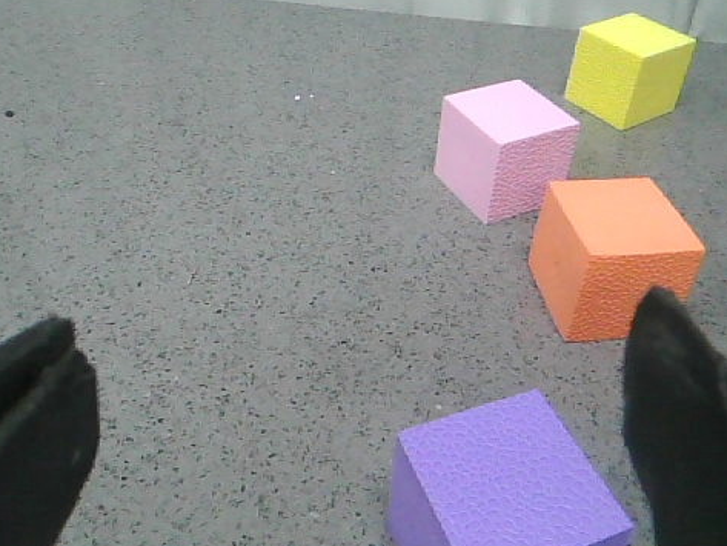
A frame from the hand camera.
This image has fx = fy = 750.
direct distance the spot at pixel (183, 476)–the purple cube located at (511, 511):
144mm
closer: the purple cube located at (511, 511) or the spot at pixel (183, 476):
the purple cube located at (511, 511)
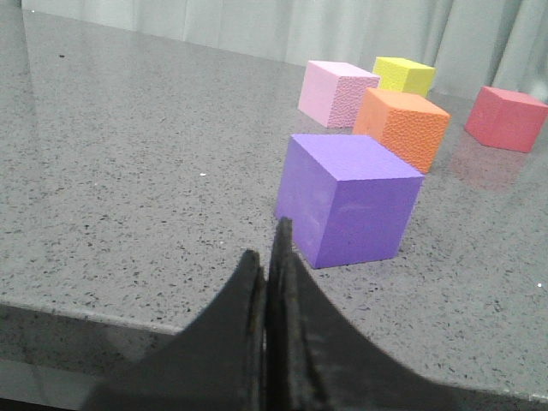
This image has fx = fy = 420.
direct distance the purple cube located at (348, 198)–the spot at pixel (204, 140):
193mm
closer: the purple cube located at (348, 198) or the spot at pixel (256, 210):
the purple cube located at (348, 198)
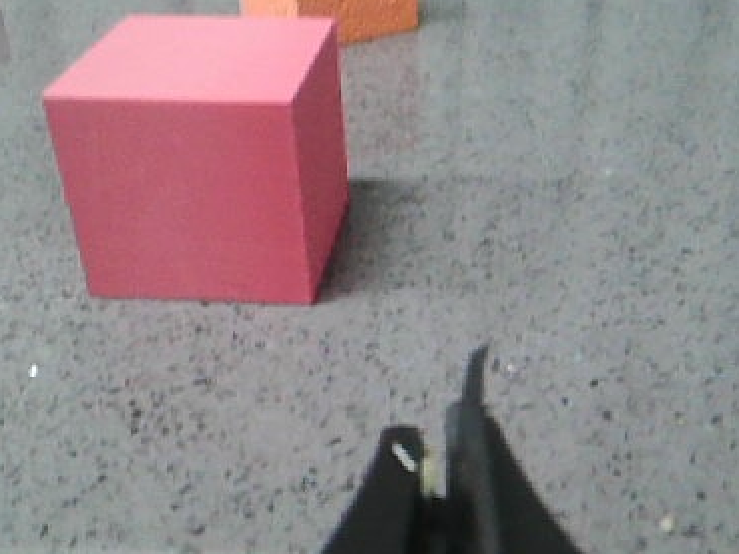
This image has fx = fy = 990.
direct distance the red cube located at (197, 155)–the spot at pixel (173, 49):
39mm
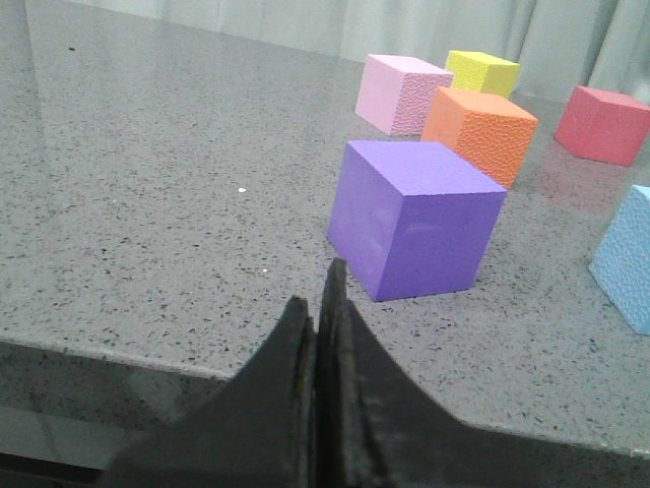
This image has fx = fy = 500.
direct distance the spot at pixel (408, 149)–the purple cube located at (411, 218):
57mm
